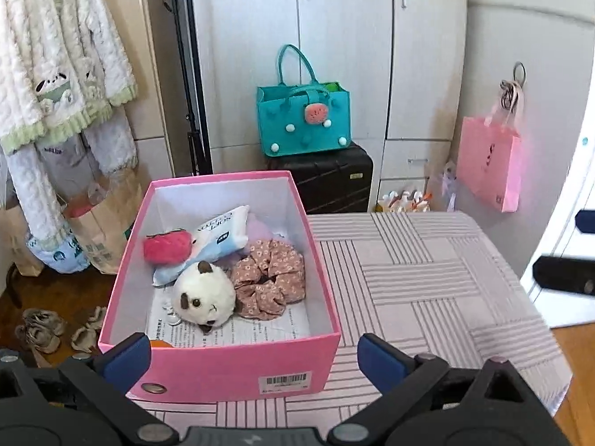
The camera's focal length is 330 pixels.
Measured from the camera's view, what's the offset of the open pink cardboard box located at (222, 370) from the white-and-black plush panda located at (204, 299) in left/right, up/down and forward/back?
25 mm right; 53 mm down; 78 mm back
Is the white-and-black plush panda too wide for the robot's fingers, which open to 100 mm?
No
